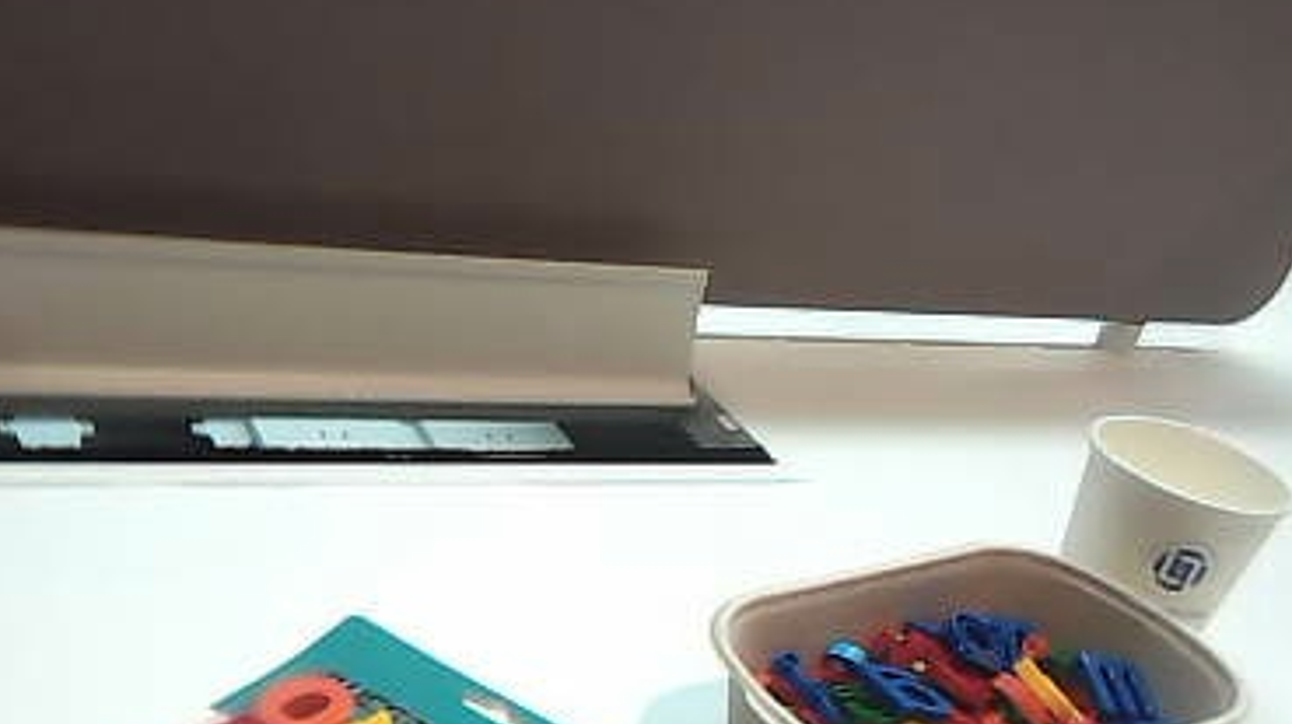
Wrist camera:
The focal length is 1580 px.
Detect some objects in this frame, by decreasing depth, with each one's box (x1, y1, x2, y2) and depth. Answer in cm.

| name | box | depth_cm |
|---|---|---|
| white paper cup | [1061, 416, 1292, 626] | 56.6 |
| colorful plastic number | [826, 640, 952, 717] | 51.2 |

